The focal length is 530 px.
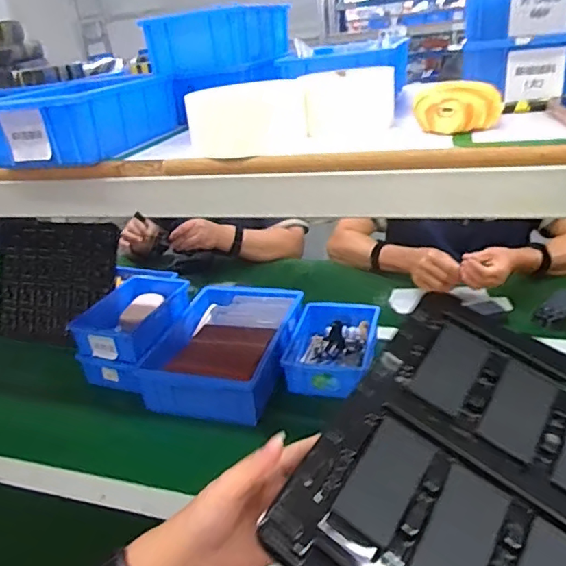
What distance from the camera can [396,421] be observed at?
0.413m

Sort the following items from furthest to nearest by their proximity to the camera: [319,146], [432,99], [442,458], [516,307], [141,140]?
1. [516,307]
2. [141,140]
3. [319,146]
4. [432,99]
5. [442,458]

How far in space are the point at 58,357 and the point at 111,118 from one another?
621 mm

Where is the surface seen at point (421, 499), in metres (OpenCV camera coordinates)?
(0.096, 0.151, 0.378)

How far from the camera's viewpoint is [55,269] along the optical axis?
1074 mm

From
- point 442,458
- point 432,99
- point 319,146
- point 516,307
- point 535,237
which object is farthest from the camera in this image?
point 535,237

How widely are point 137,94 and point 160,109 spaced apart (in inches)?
1.89

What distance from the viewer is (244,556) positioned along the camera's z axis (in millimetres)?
398

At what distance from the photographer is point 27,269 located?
1.081 metres

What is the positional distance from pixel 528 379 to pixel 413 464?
13.7 cm

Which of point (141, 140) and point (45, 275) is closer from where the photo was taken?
point (141, 140)

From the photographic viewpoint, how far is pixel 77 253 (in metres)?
1.066

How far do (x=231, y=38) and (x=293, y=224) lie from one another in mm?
799

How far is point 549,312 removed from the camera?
3.176 ft

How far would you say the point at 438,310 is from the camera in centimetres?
49.6

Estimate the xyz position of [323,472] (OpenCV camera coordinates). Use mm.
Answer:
(28, 134, 378)

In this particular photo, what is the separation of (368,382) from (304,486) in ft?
0.349

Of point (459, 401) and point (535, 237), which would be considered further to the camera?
point (535, 237)

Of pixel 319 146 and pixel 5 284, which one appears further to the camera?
pixel 5 284

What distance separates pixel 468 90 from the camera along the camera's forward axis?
0.439 m

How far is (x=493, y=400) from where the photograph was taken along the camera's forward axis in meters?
0.439

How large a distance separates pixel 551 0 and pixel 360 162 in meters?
0.237

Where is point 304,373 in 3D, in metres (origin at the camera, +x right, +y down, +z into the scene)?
(0.033, 0.140, 0.823)
